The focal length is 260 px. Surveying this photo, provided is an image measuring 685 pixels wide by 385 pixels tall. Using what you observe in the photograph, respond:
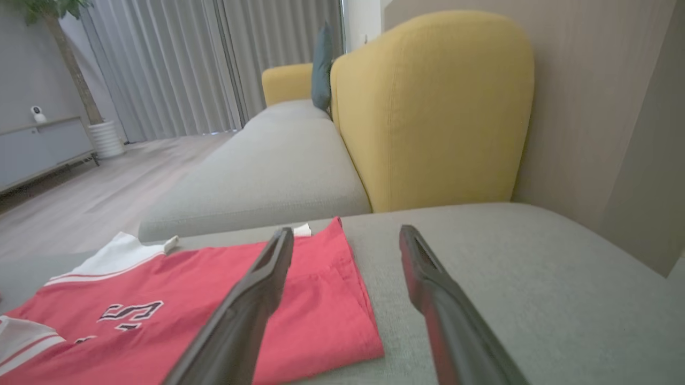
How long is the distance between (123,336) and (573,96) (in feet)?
2.320

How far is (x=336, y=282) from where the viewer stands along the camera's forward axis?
10.98 inches

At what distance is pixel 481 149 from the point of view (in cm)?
51.6

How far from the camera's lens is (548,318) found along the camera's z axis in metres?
0.237

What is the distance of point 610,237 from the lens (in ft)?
1.391

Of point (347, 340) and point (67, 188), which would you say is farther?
point (67, 188)

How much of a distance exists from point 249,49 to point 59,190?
2.418 m

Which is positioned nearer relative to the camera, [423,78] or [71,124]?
[423,78]

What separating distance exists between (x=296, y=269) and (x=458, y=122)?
15.63 inches

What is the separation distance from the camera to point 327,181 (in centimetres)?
66.4

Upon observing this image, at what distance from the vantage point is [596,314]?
0.236 meters

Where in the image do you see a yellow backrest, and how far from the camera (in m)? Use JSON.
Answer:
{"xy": [428, 106], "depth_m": 0.473}

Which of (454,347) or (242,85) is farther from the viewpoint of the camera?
(242,85)

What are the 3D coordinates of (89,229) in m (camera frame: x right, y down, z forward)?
(-1.329, 0.082, 1.340)

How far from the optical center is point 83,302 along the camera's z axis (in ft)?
0.996

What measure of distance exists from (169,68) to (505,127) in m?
3.884

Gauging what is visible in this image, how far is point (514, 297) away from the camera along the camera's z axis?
0.856 feet

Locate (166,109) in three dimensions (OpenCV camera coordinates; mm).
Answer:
(-2254, -1330, 3322)

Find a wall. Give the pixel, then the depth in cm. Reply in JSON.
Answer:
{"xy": [615, 106], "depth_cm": 36.8}
